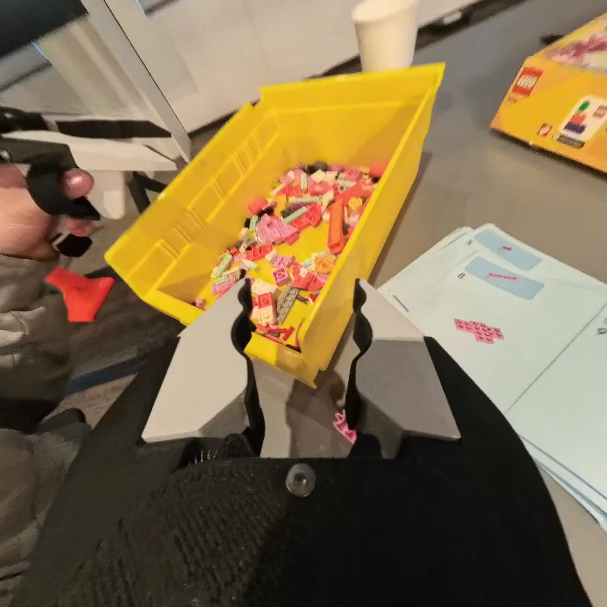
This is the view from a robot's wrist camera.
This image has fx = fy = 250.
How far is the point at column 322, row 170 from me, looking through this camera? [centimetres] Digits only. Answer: 35.1
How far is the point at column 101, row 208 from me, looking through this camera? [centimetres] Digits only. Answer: 21.0
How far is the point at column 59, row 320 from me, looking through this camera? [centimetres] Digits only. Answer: 28.3
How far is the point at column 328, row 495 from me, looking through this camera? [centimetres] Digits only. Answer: 4.8
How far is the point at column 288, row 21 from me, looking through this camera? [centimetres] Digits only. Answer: 191.4
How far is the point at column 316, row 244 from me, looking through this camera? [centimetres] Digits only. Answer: 29.6
